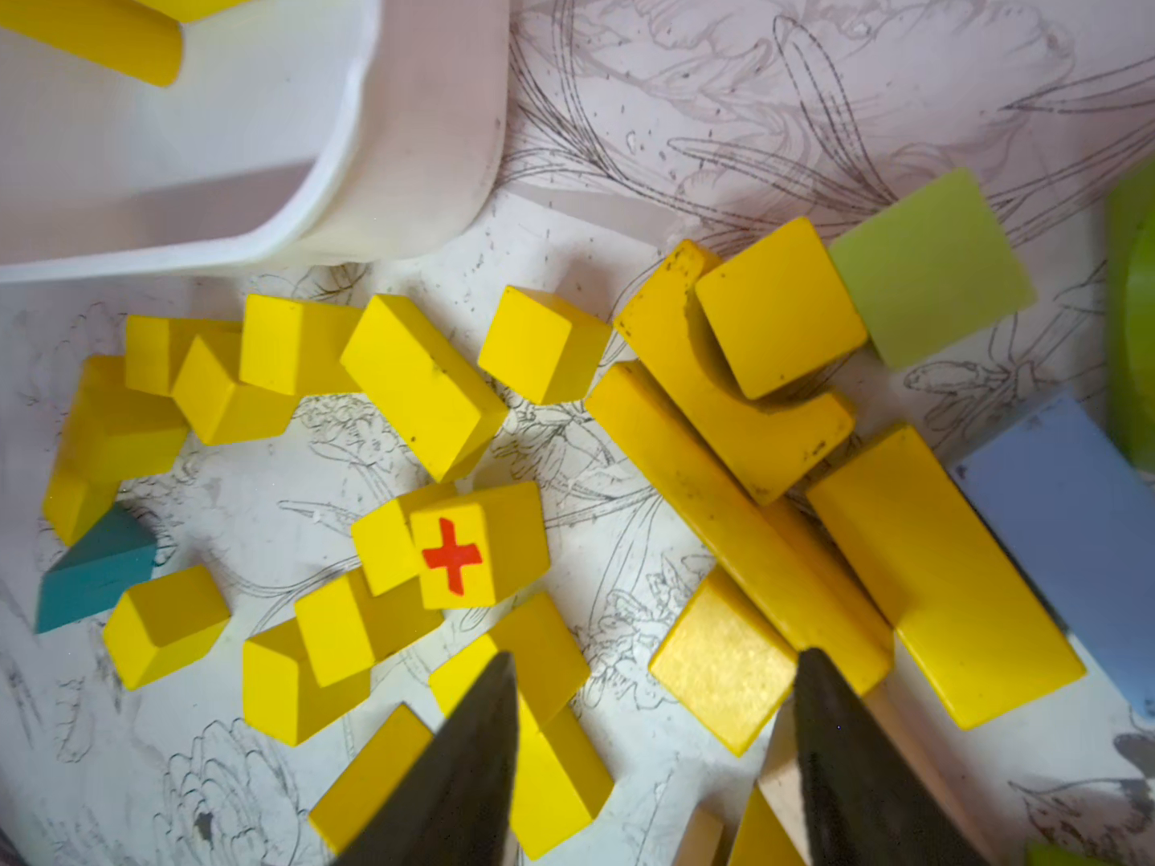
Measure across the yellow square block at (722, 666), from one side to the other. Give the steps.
Real size ≈ 3.0 cm
Edge pixels: (685, 706), (767, 621)
Apparent size = √((767 - 685)² + (706 - 621)²) = 118 px
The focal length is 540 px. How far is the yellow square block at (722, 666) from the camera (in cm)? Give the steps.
Depth = focal length · real size / apparent size = 540 · 3.0 / 118 = 13.7 cm
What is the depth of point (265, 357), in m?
0.191
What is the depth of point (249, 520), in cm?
24.3
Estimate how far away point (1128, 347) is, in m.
0.113
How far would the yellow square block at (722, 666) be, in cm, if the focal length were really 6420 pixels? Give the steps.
Depth = focal length · real size / apparent size = 6420 · 3.0 / 118 = 163.2 cm
